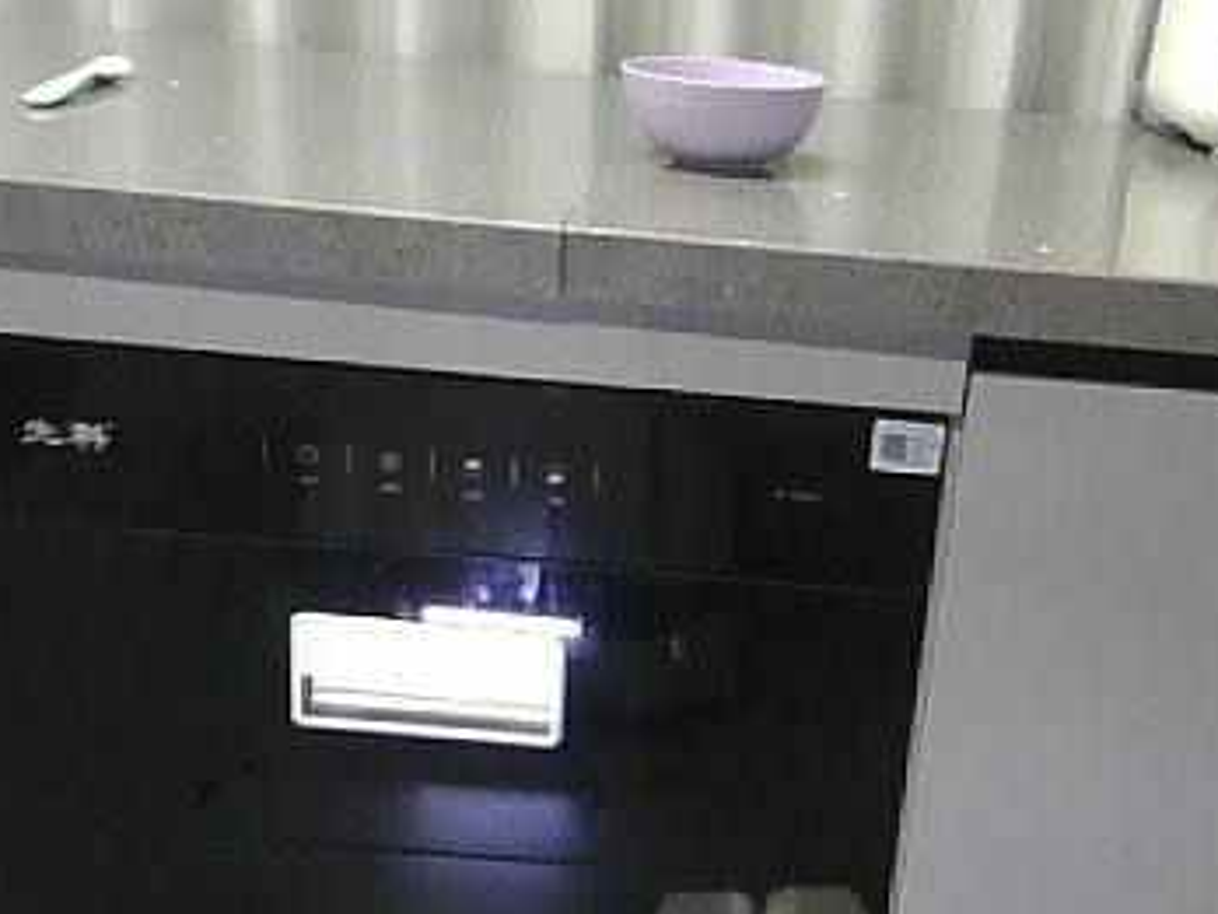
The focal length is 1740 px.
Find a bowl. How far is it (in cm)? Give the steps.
Pixel: (715, 113)
Endpoints: (631, 112), (817, 112)
Span in the image = 817 - 631 = 186 px
Real span: about 11.8 cm
Depth = focal length * real span / span in the image = 1740 * 11.8 / 186 = 110.4 cm
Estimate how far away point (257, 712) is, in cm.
107.9
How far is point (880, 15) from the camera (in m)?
1.503
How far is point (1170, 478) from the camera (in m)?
0.986
